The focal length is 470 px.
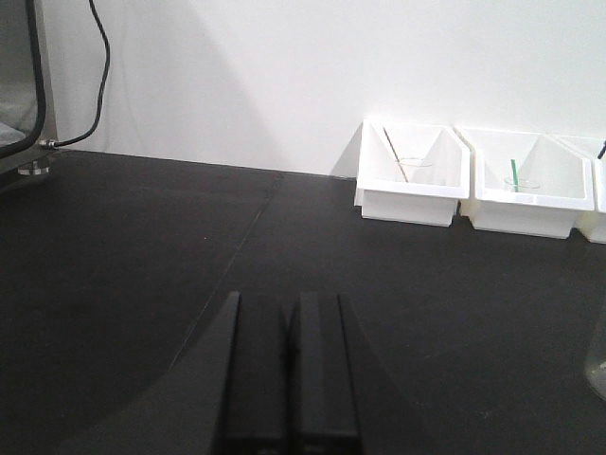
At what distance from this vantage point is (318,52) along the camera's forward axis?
2.705 ft

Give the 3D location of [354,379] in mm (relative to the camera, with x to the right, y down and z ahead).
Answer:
(11, 30, 82)

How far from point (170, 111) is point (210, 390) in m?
0.864

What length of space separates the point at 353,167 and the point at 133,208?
408mm

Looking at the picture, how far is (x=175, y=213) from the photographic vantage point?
2.220ft

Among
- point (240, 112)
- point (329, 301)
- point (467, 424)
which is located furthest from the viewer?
point (240, 112)

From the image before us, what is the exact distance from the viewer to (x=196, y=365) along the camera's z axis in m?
0.083

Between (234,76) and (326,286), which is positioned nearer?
(326,286)

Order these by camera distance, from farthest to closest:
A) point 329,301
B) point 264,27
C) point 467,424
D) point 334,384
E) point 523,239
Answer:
point 264,27 > point 523,239 > point 467,424 > point 329,301 > point 334,384

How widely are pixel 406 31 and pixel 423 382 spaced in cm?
61.2

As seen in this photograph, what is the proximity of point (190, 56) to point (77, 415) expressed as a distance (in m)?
0.666

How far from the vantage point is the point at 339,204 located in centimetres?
75.4

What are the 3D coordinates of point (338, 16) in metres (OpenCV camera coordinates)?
(0.079, -0.322, 0.801)

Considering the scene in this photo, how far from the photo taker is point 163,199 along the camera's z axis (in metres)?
0.726

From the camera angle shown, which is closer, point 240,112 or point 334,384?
point 334,384

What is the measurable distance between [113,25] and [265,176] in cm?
38.1

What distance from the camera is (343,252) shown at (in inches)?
23.38

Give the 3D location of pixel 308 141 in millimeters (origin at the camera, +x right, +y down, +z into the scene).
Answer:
(31, -121, 882)

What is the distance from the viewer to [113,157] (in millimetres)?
912

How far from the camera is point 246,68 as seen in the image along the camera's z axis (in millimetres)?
846

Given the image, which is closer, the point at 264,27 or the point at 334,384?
the point at 334,384

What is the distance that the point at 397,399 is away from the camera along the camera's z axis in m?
0.077

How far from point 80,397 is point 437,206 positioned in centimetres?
51.5
